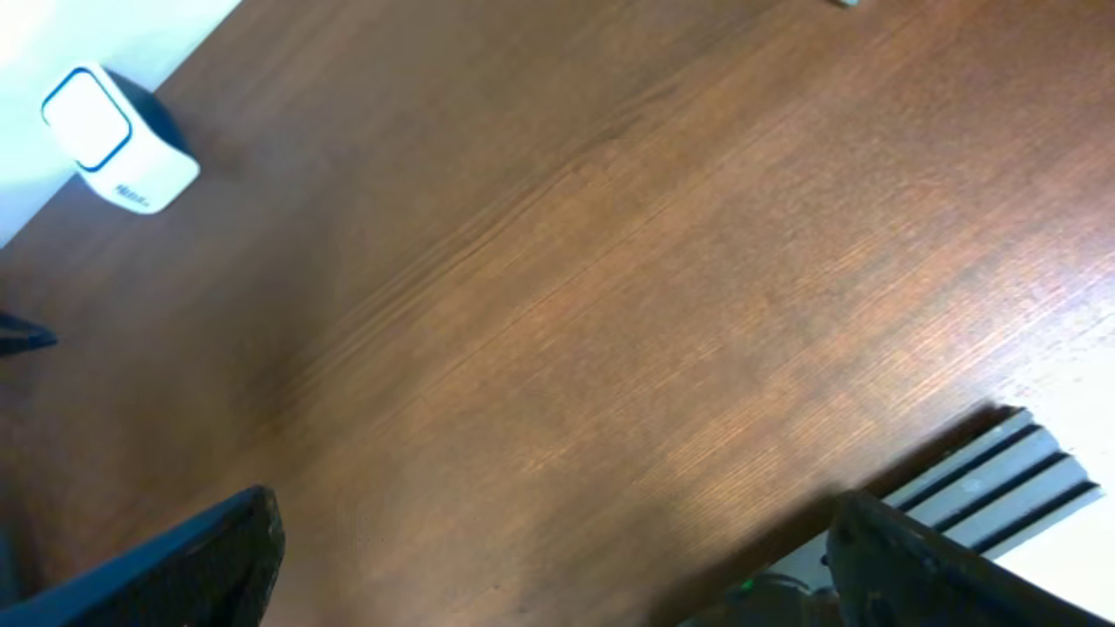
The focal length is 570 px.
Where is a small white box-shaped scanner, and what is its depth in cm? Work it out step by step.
Position in the image: (114, 129)
Opposite edges: (80, 172), (158, 103)
Size in pixels = √((158 − 80)² + (172 − 103)²) = 104 px
Actual size ≈ 10.4 cm
Distance from the camera = focal length × actual size / size in pixels = 570 × 10.4 / 104 = 57.0 cm
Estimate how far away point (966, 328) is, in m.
0.37
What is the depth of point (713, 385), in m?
0.41
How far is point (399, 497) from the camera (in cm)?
47.5
